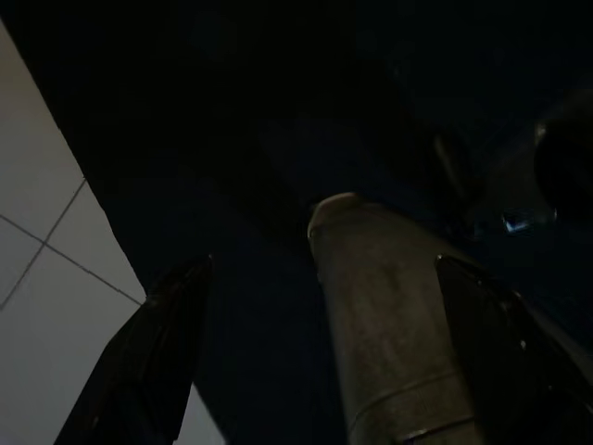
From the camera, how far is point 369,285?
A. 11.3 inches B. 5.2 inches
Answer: B.
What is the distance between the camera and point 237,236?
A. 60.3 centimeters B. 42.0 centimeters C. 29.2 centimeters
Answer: A.
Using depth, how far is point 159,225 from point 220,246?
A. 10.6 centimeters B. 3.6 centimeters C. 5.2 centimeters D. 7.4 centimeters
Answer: A.
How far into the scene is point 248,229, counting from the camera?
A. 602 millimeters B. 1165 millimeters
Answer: A.
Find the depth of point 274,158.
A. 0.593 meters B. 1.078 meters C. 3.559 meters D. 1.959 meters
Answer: A.
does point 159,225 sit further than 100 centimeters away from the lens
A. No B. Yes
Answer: A.
